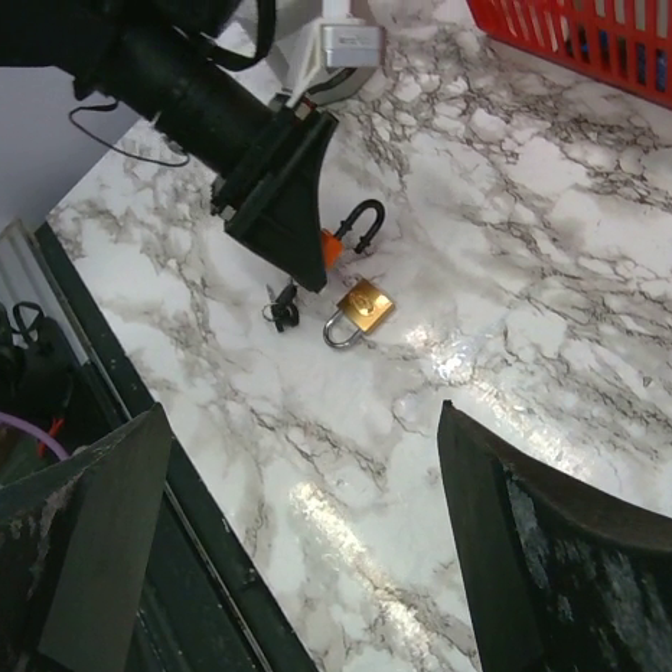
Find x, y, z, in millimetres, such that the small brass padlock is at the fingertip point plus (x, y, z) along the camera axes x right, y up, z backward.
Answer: (37, 52, -285)
